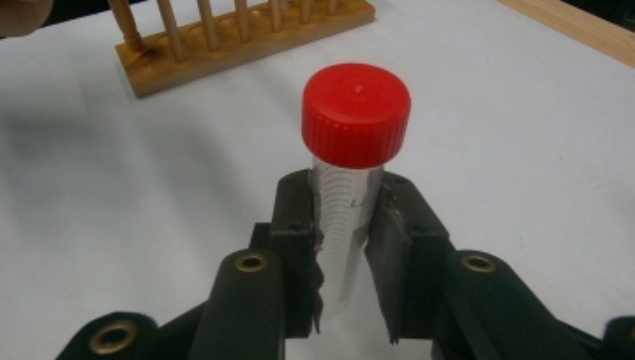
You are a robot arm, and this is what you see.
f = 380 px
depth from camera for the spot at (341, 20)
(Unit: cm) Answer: About 36.7 cm
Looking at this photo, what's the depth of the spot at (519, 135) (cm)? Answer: About 28.4 cm
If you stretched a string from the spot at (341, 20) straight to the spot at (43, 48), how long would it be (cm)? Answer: About 29.3 cm
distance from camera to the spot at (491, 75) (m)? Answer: About 0.331 m
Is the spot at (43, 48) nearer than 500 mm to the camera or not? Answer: Yes
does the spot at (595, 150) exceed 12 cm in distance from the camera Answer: Yes
